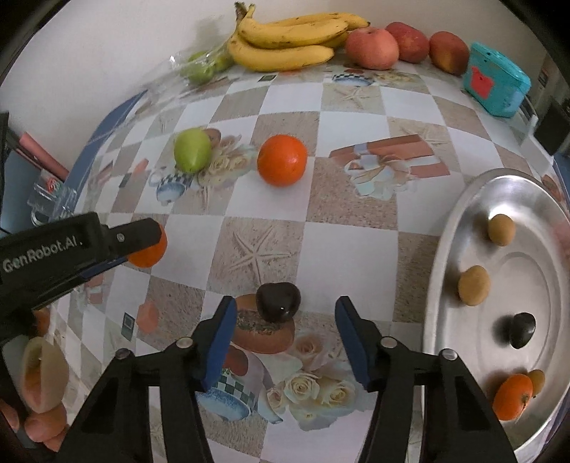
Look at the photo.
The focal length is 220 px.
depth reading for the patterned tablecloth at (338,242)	14.4 centimeters
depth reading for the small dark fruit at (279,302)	12.2 centimeters
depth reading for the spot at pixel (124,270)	18.5 centimeters
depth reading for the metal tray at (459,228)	10.1 centimeters
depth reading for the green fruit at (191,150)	17.3 centimeters
